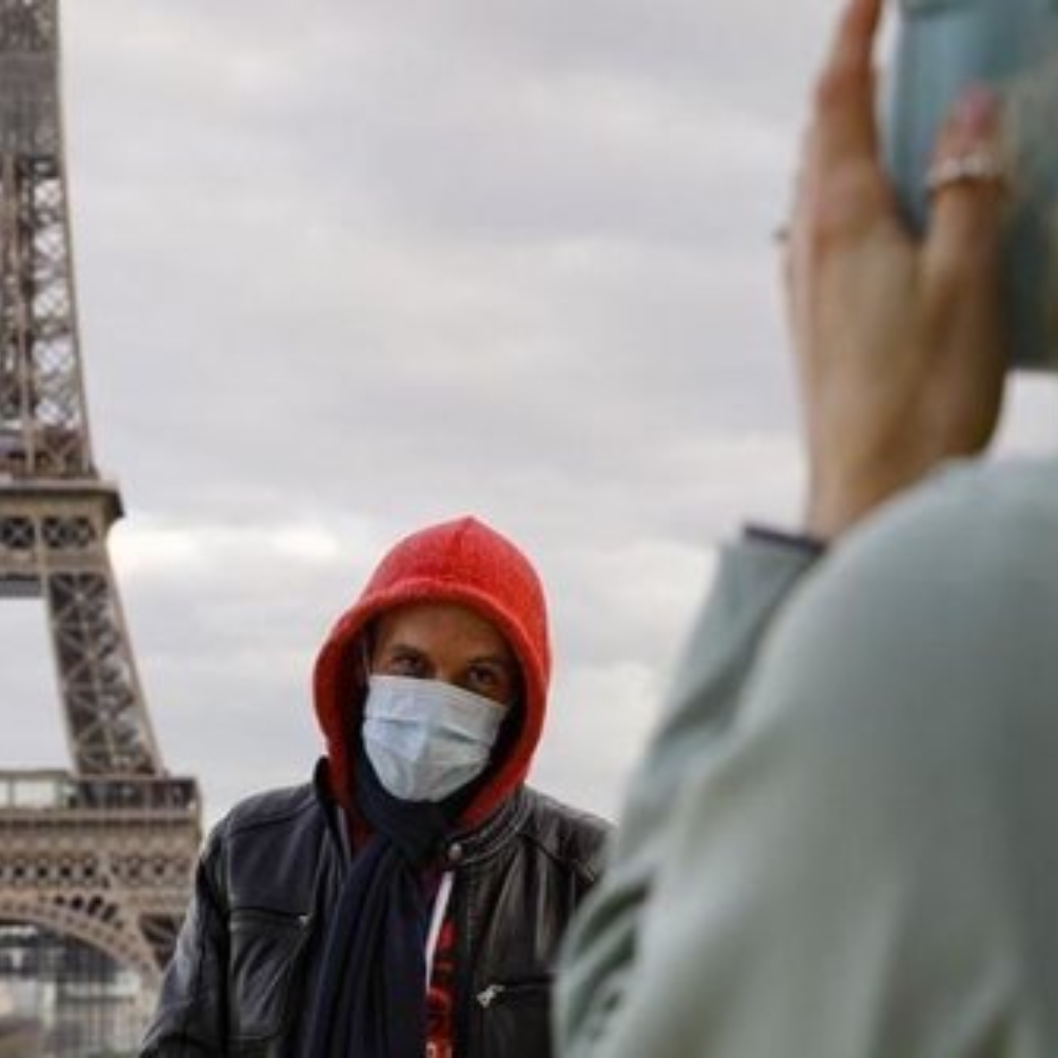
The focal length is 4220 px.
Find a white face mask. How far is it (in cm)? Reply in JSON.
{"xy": [427, 737], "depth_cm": 441.8}
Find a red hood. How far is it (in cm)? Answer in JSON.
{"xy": [443, 582], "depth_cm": 446.7}
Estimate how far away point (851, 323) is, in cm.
223.5
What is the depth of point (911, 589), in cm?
205.1
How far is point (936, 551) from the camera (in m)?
2.055
